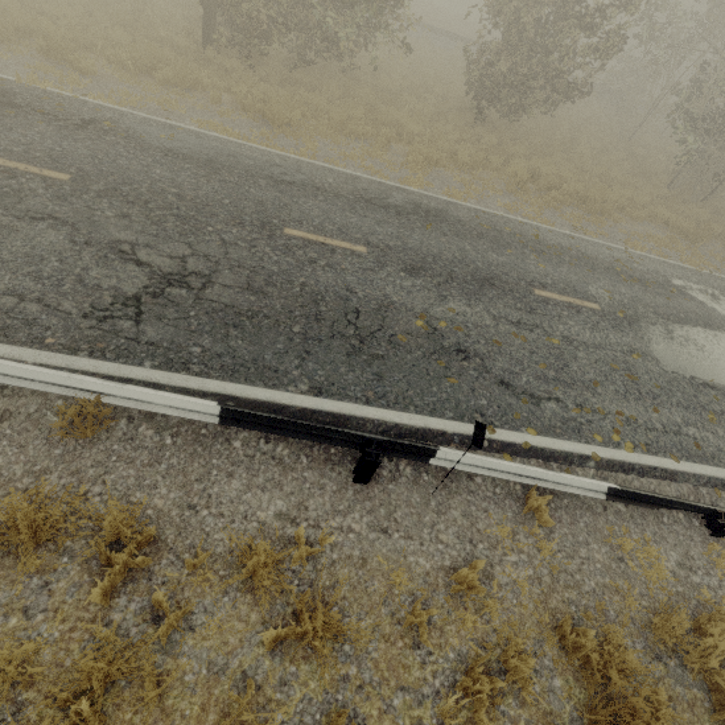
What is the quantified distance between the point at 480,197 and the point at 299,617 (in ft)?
37.3

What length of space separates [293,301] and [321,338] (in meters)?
0.81

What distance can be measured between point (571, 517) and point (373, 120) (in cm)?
1298

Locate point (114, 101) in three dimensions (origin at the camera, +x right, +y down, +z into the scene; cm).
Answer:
(-540, -568, 942)

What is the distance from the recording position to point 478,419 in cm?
580

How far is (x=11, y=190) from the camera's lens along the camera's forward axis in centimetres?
641

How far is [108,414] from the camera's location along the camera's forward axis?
14.1ft

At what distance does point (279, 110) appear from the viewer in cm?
1140

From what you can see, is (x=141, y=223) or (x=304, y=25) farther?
(x=304, y=25)

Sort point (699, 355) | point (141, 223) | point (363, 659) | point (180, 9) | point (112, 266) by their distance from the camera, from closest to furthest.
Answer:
point (363, 659), point (112, 266), point (141, 223), point (699, 355), point (180, 9)

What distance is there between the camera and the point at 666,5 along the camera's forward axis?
59.6 ft

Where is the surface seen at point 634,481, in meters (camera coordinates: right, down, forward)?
(3.87, 1.70, 5.91)

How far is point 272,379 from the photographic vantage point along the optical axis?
5.35 metres

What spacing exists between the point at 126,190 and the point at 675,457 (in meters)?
9.69

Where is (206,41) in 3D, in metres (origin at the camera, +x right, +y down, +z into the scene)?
(-4.84, -9.98, 13.47)

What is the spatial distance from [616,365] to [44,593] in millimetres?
8307

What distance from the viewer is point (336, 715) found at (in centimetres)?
329

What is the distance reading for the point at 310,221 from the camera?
8.06 meters

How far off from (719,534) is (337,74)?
55.4 ft

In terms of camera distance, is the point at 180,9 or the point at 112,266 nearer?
the point at 112,266

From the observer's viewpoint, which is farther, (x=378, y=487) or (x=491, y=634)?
(x=378, y=487)

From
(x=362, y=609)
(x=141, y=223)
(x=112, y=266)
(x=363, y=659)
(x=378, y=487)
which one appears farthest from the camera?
(x=141, y=223)

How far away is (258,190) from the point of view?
328 inches
